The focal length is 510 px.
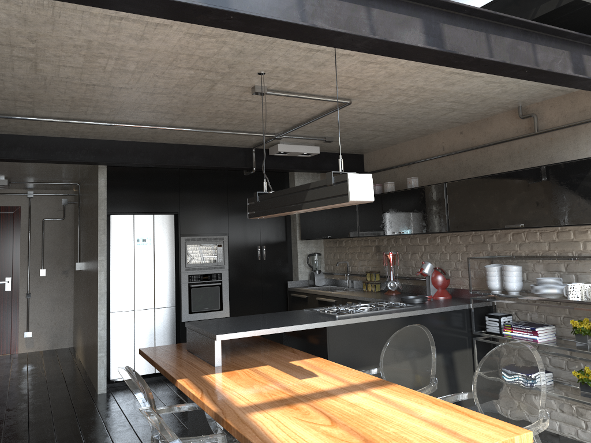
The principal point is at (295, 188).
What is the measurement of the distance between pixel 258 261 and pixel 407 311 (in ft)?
9.55

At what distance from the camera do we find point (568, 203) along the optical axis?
3.30m

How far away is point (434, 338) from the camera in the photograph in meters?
3.94

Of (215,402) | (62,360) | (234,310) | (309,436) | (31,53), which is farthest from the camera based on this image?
(62,360)

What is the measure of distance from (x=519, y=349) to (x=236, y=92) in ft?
7.34

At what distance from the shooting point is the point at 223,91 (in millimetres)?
3343

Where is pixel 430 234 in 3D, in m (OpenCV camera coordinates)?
(1.32, 0.45, 4.97)

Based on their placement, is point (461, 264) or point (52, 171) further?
point (52, 171)

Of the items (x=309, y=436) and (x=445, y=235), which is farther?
(x=445, y=235)

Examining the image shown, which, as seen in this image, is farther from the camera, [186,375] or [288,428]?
[186,375]

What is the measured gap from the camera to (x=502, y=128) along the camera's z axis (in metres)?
4.23

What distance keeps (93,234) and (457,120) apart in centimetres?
411

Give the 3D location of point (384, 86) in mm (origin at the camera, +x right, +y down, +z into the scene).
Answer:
(590, -672, 3382)

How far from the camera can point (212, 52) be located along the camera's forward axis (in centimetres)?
266

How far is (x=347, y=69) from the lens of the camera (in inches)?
119

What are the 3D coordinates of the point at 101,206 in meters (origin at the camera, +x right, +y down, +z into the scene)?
(-2.09, 0.19, 5.52)

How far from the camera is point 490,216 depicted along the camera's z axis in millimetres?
3844

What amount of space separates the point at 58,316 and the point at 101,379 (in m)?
3.13

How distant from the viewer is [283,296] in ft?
21.5

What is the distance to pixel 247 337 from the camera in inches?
161

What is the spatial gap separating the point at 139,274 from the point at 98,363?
3.28 ft

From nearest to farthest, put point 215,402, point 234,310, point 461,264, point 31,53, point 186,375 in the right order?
point 215,402 < point 31,53 < point 186,375 < point 461,264 < point 234,310

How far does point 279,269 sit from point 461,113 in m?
3.29
